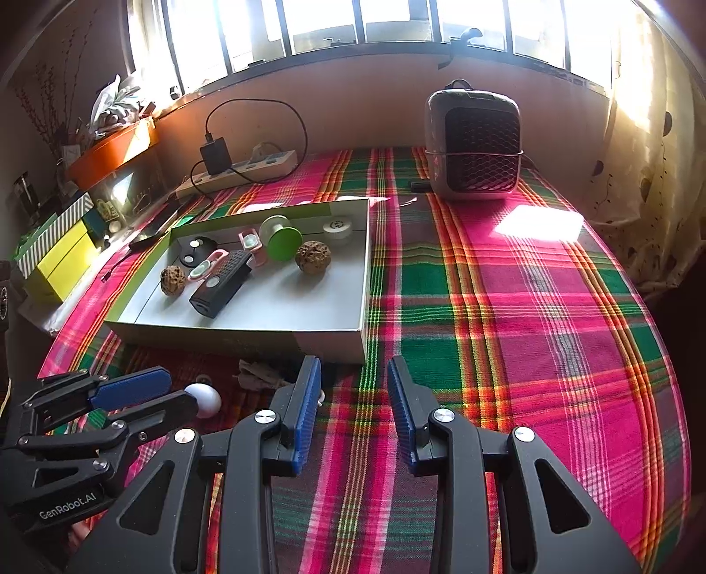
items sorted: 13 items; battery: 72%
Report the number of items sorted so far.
13 items
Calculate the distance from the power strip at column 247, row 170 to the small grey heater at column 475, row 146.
Approximately 36.5 centimeters
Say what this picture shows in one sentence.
A gripper reaches over a table with a bright plaid cloth, where an open box of small objects sits near a grey heater-like appliance.
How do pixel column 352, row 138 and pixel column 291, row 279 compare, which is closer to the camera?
Pixel column 291, row 279
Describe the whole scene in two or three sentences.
A table covered in a pink, green and yellow plaid cloth stands beneath a barred, sunlit window, with a patterned curtain on the right. On it are a shallow open box holding walnuts, a black handheld device and other small items, a white power strip with a black plug, and a grey appliance with a dark mesh front. Dark gripper jaws with blue pads reach in from the bottom, and another gripper labelled GenRobot.AI is at the lower left.
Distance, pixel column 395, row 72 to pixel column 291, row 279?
Approximately 42.9 centimeters
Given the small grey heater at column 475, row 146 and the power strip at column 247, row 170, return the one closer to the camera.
The small grey heater
